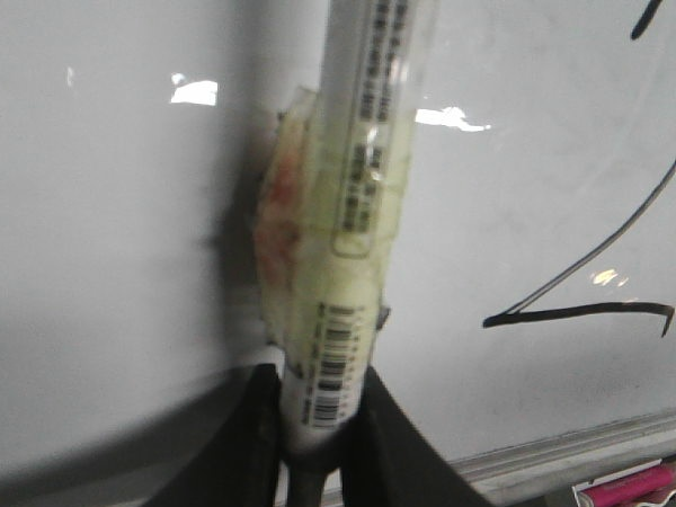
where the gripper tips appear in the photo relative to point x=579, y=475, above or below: above
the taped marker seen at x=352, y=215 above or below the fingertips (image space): above
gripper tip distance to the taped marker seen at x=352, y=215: 2.3 inches
